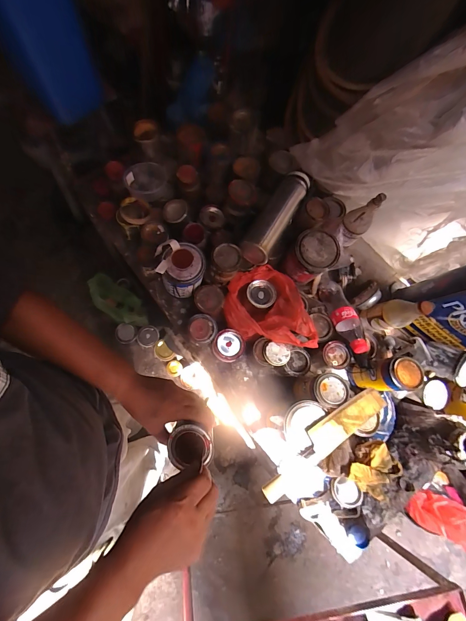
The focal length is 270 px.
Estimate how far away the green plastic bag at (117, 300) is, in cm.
128.0
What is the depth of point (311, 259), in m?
0.64
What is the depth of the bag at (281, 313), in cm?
65.4
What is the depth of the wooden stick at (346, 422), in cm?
53.3
